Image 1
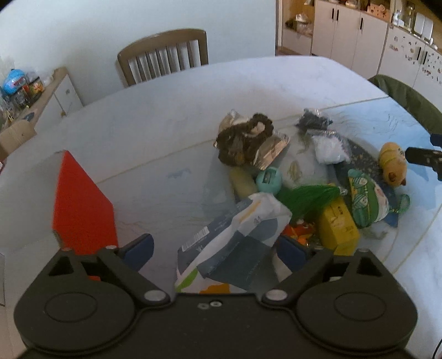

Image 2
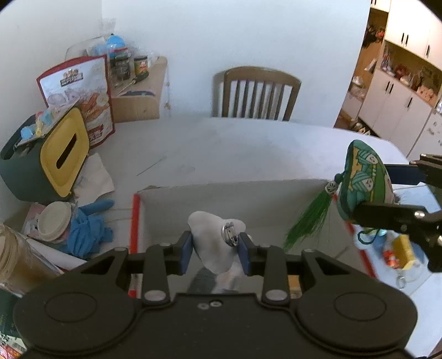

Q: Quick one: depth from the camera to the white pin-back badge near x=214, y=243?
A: That's 5.8 inches.
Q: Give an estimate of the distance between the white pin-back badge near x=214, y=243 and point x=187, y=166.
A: Somewhere around 12.1 inches.
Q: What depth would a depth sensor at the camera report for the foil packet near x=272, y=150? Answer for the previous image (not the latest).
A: It's 10.1 inches away.
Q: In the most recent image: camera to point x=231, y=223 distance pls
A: Estimated at 6.3 inches.
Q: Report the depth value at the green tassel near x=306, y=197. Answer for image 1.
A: Roughly 8.0 inches from the viewpoint.
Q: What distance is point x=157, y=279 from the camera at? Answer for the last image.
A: Estimated at 2.7 inches.
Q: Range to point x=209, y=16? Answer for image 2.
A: About 31.0 inches.
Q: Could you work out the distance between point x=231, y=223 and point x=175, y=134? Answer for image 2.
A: 16.0 inches
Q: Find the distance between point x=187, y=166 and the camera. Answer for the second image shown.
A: Approximately 17.2 inches.
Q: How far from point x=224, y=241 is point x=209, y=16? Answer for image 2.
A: Estimated: 44.3 inches.
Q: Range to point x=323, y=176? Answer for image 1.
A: The depth is 10.0 inches.
